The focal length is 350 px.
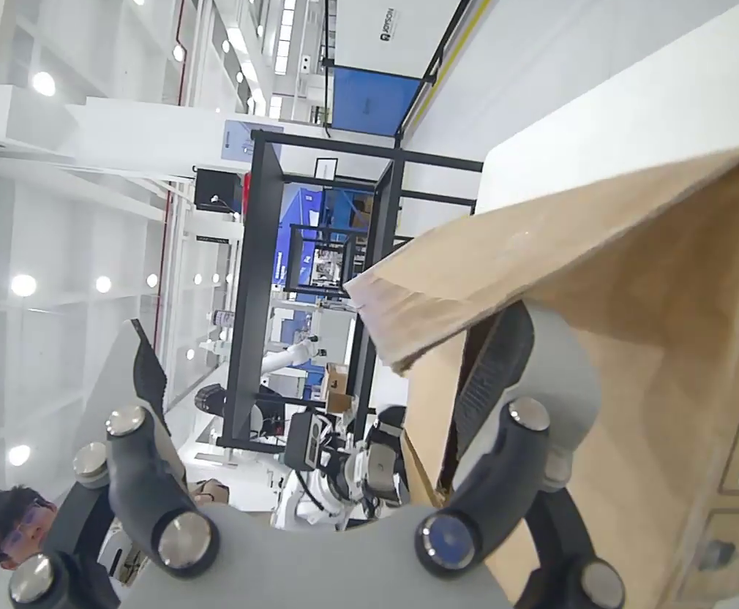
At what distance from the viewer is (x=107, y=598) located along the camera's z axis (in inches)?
2.43

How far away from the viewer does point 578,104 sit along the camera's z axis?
42.1 cm

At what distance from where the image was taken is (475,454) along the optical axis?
0.078m

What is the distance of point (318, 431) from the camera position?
1.431ft

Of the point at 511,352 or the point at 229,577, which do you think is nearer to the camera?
the point at 229,577

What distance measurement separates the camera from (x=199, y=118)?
3.129 metres

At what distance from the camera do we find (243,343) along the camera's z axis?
81.9 centimetres

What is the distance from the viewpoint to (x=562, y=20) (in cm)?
129.0

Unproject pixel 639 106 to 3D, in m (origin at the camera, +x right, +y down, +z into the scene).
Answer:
(0.256, -0.185, 0.329)

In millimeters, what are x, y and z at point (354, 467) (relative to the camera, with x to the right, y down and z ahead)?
(-19, 205, 446)

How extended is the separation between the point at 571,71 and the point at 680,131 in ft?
4.114

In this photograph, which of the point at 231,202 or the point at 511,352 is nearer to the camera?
the point at 511,352

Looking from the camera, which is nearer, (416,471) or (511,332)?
(511,332)

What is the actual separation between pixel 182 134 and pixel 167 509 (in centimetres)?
393.9

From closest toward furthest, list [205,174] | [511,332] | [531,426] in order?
[531,426]
[511,332]
[205,174]

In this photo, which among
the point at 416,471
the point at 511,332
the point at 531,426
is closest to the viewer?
the point at 531,426

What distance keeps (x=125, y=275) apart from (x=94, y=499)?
5762 millimetres

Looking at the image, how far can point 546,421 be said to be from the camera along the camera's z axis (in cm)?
7.6

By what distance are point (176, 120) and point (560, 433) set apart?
13.128 ft

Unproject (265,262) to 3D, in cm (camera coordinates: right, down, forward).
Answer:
(-28.5, -10.1, 94.5)

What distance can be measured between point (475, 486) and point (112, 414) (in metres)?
0.077

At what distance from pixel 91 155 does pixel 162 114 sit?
2.858 feet

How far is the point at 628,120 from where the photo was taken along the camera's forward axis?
1.122ft
